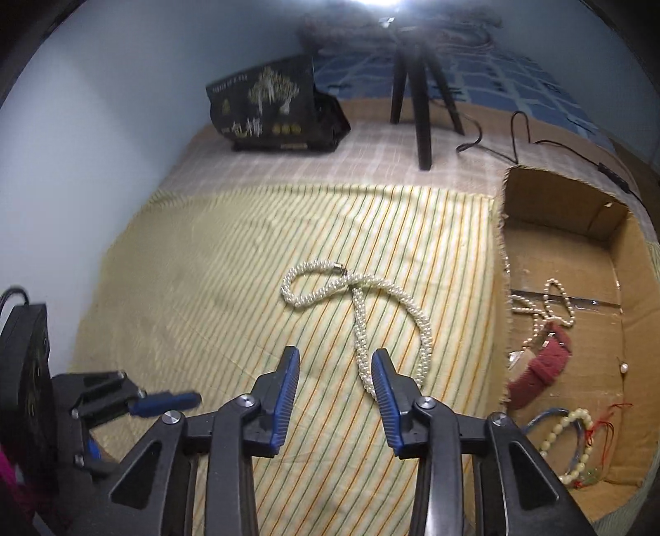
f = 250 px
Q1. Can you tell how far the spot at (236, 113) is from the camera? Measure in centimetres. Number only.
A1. 32.1

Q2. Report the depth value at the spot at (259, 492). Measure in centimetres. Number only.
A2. 15.3

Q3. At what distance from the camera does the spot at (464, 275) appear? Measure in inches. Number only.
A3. 7.5

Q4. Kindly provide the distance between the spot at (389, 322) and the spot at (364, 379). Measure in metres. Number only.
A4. 0.048

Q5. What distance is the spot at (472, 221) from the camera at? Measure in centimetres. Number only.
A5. 21.2

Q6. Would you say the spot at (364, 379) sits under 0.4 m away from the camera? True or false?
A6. true

